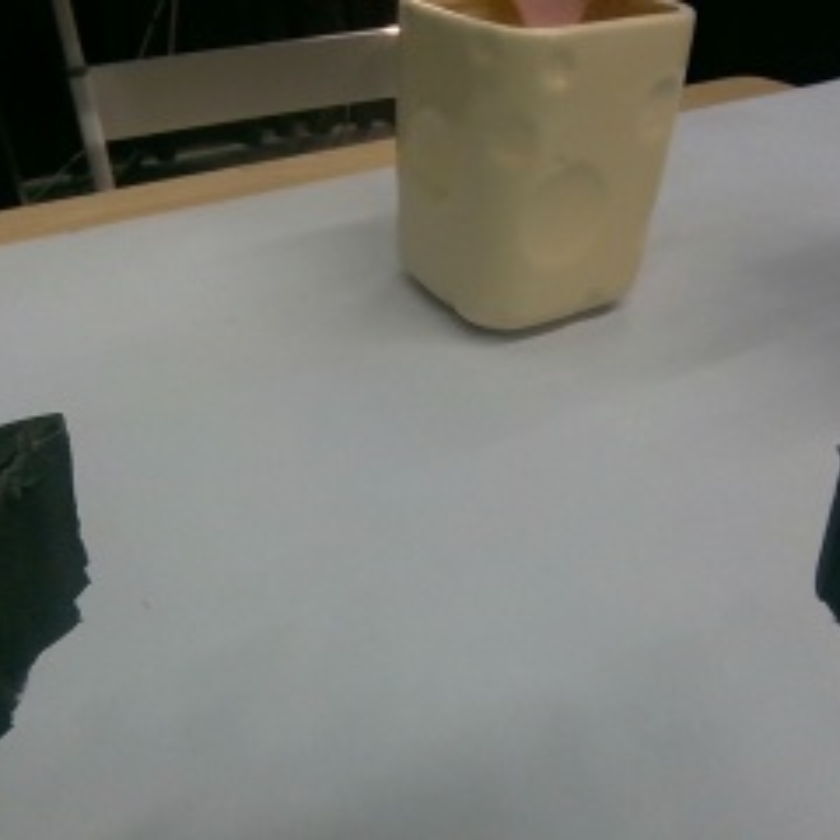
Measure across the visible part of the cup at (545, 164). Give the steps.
True span ~ 9.7 cm
Endpoints: (400, 164), (663, 164)
Span in pixels = 663 - 400 = 263 px
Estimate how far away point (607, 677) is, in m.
0.183
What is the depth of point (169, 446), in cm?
25.0
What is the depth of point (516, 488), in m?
0.233
